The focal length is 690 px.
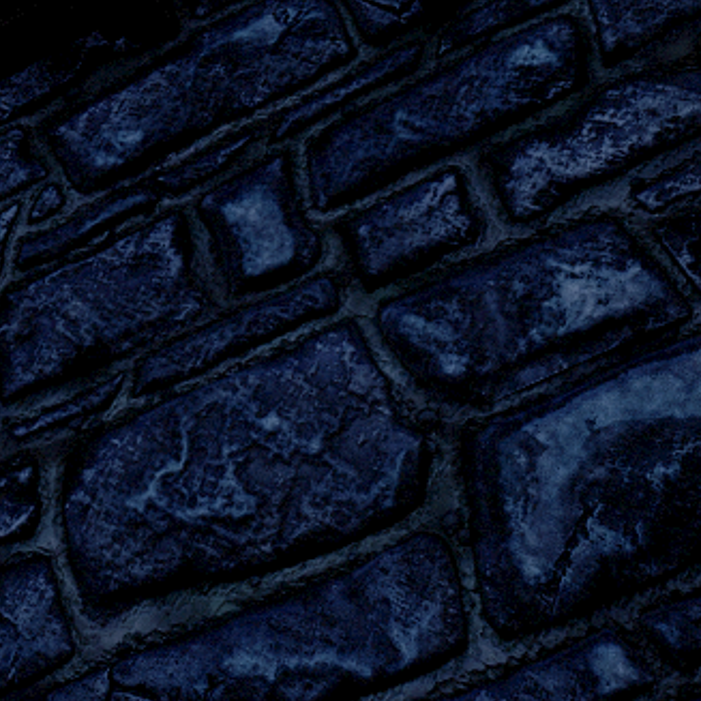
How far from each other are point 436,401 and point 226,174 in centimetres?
117

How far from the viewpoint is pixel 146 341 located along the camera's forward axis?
2.53 metres

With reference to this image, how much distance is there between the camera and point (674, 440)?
1.93 m

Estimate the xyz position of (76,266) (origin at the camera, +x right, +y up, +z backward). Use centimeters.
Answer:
(-104, 34, -269)

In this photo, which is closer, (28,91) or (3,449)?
(3,449)

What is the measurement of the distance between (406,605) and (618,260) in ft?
3.92

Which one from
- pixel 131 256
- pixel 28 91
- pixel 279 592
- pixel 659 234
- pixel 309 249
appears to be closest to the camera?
pixel 659 234

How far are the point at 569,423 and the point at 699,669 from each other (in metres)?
0.67

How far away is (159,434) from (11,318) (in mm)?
812

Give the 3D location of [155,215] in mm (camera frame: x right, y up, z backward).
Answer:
(-735, 527, -2619)

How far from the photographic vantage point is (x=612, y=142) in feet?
6.93

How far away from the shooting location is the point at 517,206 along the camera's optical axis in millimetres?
2178

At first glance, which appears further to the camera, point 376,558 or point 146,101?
point 146,101

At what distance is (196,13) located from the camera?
2749mm

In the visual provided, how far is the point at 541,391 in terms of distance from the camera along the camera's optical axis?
2.06m

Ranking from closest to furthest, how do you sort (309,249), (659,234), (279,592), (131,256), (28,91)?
(659,234), (279,592), (309,249), (131,256), (28,91)

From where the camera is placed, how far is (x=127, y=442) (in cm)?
248

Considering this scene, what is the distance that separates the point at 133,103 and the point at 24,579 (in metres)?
1.77

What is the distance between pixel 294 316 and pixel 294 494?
57 centimetres

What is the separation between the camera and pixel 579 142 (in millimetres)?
2146

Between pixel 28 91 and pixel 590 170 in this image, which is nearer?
pixel 590 170

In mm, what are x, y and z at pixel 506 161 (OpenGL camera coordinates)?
(529, 642, -2214)

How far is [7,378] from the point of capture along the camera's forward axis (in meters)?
2.68
